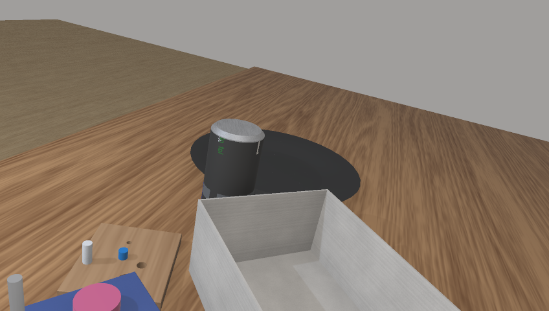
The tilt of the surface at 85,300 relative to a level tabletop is 0 deg.
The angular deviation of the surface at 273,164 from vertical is 90 deg.
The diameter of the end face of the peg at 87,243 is 0.8 centimetres.
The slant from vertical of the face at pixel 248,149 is 0 deg.
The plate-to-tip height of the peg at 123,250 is 0.8 centimetres.
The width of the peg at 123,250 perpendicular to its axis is 0.8 centimetres.
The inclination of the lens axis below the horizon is 23 deg.
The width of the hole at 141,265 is 0.9 centimetres.
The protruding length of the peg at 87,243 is 2.0 centimetres.
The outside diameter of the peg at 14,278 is 0.7 centimetres.
